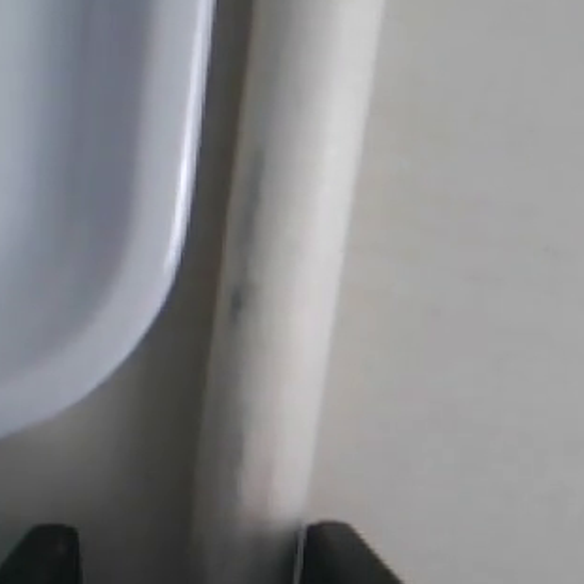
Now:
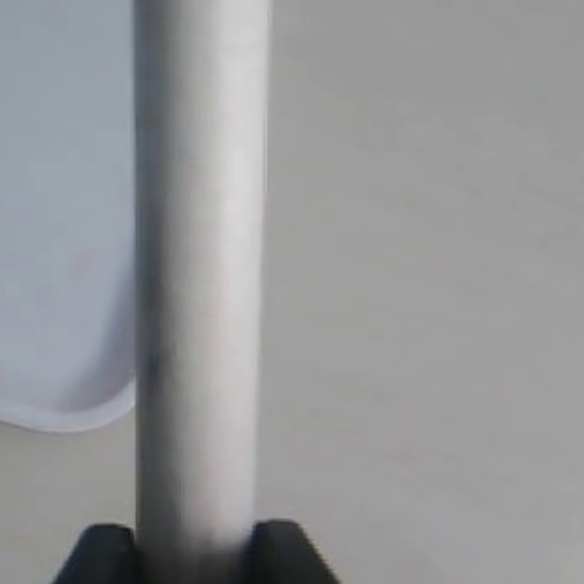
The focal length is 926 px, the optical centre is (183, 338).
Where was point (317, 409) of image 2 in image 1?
[538, 214]
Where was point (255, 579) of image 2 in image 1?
on the gripper
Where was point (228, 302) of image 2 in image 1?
moved
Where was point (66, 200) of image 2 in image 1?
out of view
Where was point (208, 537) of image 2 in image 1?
moved
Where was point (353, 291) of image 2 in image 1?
out of view
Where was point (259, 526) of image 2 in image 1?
on the gripper
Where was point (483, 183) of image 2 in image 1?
out of view
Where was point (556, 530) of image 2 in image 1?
out of view
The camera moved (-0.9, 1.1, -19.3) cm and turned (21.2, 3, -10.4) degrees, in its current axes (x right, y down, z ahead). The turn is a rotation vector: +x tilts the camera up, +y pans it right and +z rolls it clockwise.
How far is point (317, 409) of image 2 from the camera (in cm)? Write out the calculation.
Match in image 1: (538, 214)
Lens distortion: small
Without the rotation = (538, 214) rotated by (-21.2, -3, 10.4) degrees = (479, 623)
Shift in y = 623 − 409 = 214 px
Pixels from centre = 623 − 338 = 285 px
Depth = (focal length × move down − pixels from centre × move ahead) / shift = (926 × 1.1 − 285 × (-19.3)) / 214 = (1018.6 − (-5500.5)) / 214 = 6519.1 / 214 = 30.5 cm
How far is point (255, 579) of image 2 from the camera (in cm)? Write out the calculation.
Match in image 1: it moves with the camera, so can't triangulate
Estimated depth ≈ 10.3 cm
